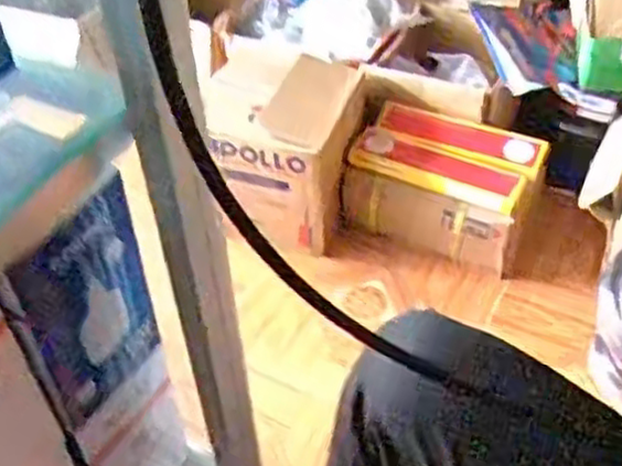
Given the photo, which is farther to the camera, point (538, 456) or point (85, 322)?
point (538, 456)

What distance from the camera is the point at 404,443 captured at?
21.77 inches

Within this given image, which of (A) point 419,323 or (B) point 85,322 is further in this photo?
(A) point 419,323

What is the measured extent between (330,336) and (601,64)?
2.148ft

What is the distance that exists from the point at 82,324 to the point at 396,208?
963mm

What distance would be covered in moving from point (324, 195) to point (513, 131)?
1.209 ft

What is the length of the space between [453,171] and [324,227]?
0.251 metres

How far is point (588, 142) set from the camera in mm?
1447

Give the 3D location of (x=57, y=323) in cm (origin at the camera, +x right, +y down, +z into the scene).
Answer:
(-14.0, 5.0, 43.9)

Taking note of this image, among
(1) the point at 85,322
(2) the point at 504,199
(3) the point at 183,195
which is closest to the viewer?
(3) the point at 183,195

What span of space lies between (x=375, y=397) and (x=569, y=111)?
1.011 m

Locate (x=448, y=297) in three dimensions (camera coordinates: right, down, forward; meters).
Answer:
(0.248, 0.117, 1.401)

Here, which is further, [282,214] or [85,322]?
[282,214]

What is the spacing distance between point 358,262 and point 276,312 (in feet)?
0.701

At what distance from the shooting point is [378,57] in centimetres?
152.4

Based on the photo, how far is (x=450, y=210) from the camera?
4.379 feet

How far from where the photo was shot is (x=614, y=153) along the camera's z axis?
124.3 centimetres

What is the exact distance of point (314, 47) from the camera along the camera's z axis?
1547 mm

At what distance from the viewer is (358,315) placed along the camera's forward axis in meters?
1.352

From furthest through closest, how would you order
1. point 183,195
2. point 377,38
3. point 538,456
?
point 377,38 → point 538,456 → point 183,195

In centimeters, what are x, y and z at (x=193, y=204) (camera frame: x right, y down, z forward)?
(-6.2, -1.5, 41.5)

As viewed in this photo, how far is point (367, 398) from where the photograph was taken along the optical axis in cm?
55.8

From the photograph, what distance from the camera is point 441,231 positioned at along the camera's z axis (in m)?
1.359
